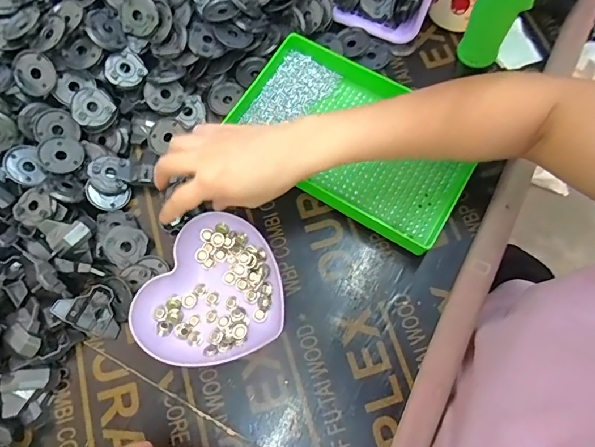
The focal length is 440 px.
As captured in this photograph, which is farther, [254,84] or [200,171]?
[254,84]

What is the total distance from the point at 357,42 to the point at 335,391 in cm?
38.4

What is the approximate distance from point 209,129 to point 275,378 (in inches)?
9.35

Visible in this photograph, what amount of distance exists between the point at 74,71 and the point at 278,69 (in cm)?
21.5

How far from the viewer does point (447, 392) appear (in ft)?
1.305

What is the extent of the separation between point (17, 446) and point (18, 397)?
4.9 centimetres

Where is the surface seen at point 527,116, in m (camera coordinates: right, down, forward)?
(0.185, -0.086, 0.353)

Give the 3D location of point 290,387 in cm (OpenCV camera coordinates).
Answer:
(-0.6, 15.2, 40.6)

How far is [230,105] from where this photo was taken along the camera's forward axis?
1.642 feet

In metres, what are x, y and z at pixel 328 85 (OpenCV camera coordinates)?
(0.035, -0.155, 0.492)

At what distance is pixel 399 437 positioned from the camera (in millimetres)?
389

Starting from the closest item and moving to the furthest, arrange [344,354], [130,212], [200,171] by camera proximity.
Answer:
[200,171] → [344,354] → [130,212]

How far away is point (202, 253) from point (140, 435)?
0.174 m

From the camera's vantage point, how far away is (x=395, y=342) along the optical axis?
0.416 m

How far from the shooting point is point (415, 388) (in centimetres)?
40.3

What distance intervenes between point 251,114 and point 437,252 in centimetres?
24.4

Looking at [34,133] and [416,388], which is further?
[34,133]

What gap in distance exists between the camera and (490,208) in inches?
17.67

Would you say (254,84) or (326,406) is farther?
(254,84)

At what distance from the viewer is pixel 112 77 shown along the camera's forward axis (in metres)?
0.463

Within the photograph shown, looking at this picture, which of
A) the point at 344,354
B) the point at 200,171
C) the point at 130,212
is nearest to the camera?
the point at 200,171

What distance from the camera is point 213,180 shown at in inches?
14.43

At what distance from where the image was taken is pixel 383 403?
39.9 cm
